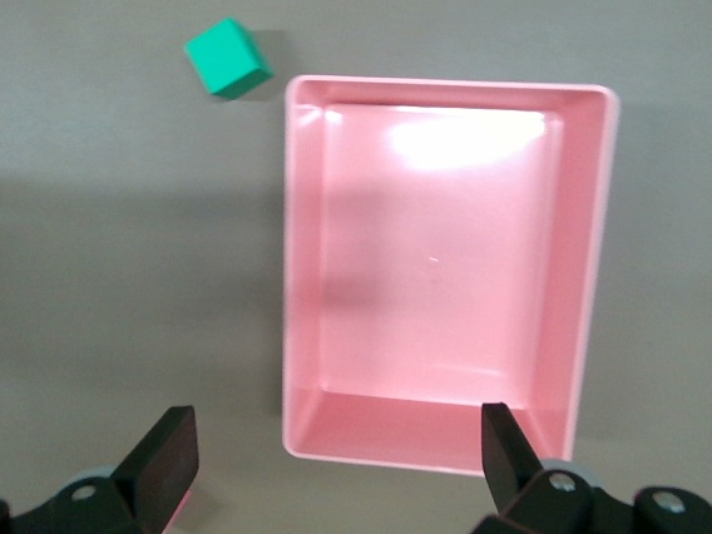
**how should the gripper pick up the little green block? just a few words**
grip it by two opposite sides

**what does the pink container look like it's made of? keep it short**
shiny plastic, it seems

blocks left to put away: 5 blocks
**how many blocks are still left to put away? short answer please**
5 blocks

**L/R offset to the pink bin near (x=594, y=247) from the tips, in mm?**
right: 184 mm

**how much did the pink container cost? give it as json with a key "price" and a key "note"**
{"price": null, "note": "can't tell the price from a photo"}

